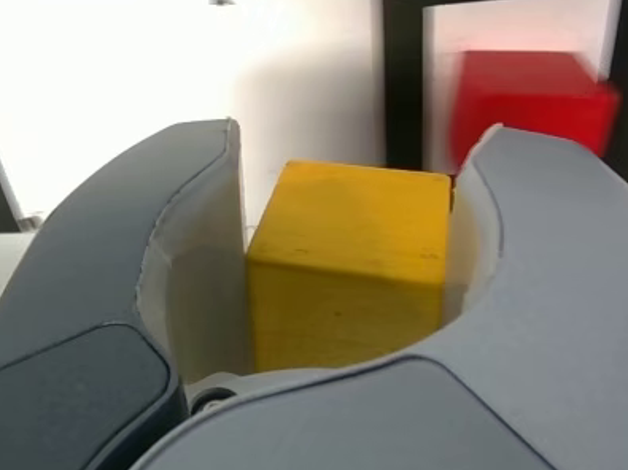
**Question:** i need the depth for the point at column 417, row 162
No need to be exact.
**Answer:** 26 cm

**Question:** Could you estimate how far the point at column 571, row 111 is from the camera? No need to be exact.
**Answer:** 20 cm

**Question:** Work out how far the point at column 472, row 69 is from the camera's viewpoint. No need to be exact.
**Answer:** 22 cm

